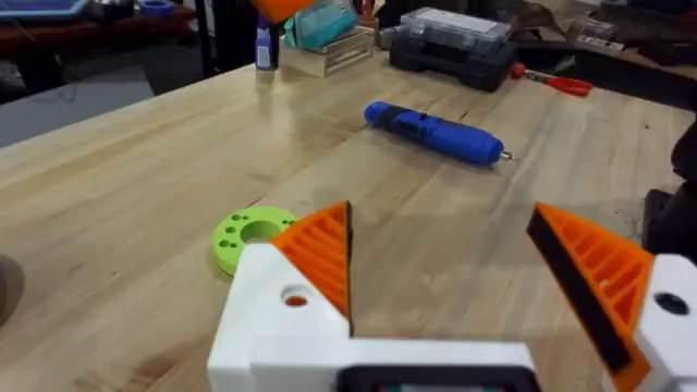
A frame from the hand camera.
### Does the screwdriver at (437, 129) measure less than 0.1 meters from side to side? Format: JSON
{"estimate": true}

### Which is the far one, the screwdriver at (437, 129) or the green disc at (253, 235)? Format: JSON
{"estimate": "screwdriver"}

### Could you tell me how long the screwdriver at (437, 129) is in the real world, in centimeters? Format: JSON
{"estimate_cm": 22.3}

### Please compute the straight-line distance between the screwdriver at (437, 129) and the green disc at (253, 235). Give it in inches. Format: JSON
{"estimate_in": 11.7}

